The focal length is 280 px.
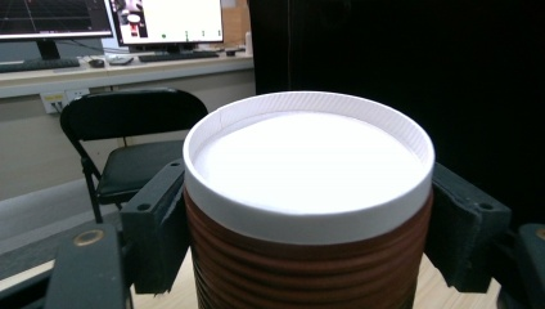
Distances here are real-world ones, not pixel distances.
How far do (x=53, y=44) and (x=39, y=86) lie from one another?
482 millimetres

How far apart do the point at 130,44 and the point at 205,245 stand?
1845 mm

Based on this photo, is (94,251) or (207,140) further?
(207,140)

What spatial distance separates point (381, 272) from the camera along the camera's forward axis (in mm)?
61

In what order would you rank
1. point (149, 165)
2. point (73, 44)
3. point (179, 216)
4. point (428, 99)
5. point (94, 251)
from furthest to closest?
1. point (73, 44)
2. point (149, 165)
3. point (428, 99)
4. point (179, 216)
5. point (94, 251)

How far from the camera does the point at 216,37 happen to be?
5.766ft

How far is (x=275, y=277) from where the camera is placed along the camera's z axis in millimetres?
59

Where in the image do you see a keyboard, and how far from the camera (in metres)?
(180, 54), 1.619 metres

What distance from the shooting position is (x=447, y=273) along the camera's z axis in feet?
0.251

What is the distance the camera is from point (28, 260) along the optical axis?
3.974 feet

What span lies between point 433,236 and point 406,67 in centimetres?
100.2

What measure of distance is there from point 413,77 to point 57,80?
4.566 feet

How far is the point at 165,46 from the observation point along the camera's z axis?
168.5 centimetres

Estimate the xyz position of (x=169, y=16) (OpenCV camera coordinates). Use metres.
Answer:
(-0.600, -0.800, 1.603)

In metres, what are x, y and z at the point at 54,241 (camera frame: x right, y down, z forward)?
(-1.032, 0.409, 1.308)

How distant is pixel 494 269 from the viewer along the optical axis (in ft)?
0.227

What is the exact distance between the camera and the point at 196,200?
66mm

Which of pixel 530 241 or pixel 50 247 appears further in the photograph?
pixel 50 247
